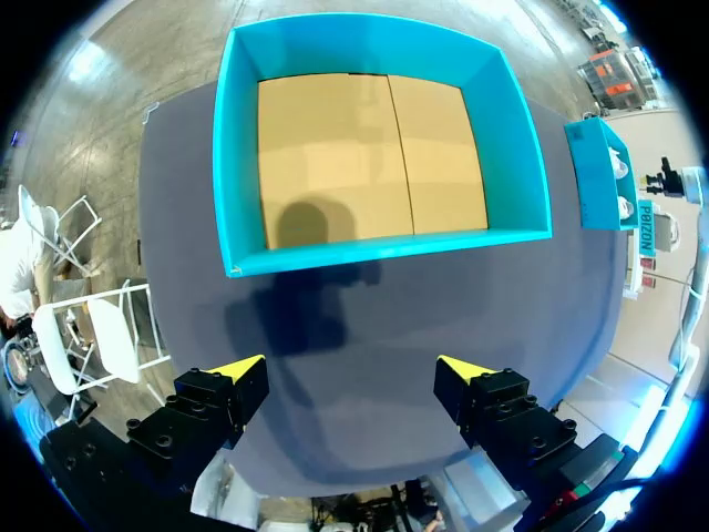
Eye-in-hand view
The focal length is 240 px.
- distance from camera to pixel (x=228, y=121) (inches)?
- Around 6.8 inches.
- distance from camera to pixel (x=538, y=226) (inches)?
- Around 9.3 inches.
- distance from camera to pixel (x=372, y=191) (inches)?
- Around 12.5 inches.
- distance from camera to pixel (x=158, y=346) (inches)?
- Around 38.8 inches.
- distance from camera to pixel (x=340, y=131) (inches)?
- Around 11.6 inches.
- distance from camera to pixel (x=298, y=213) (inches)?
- Around 12.1 inches.
